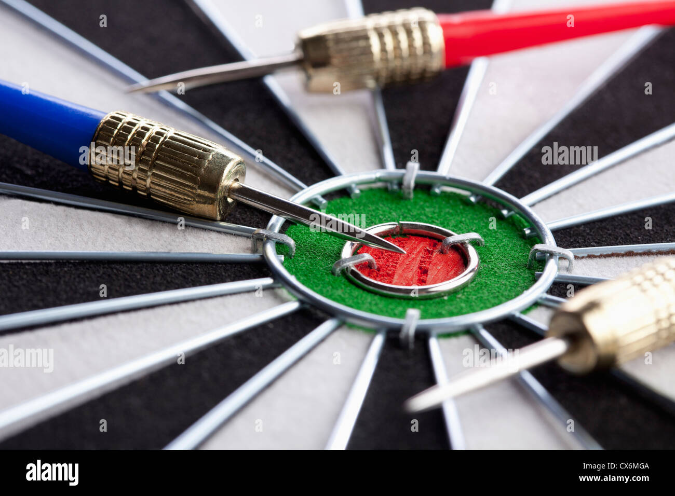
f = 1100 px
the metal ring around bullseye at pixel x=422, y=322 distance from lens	11cm
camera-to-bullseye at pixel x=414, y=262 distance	12cm
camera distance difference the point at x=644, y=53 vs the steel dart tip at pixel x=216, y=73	3cm
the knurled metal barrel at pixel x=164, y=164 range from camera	12cm
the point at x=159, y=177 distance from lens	12cm
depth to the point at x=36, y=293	12cm
